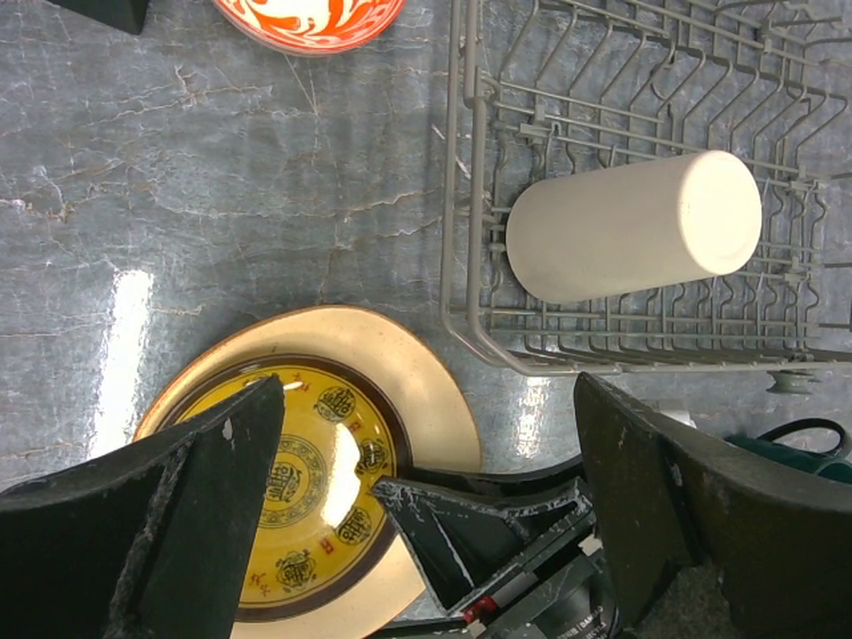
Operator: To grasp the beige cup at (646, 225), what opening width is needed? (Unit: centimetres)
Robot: That'd be about 6.6 cm.
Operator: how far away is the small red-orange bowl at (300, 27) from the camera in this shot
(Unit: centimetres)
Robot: 29.1 cm, roughly.
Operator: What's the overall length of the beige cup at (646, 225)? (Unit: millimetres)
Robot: Best guess, 145 mm.
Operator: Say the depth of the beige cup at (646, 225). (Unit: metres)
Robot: The camera is 0.256 m from the beige cup at (646, 225).
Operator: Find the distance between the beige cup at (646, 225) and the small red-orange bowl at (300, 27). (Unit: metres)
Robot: I get 0.218 m.
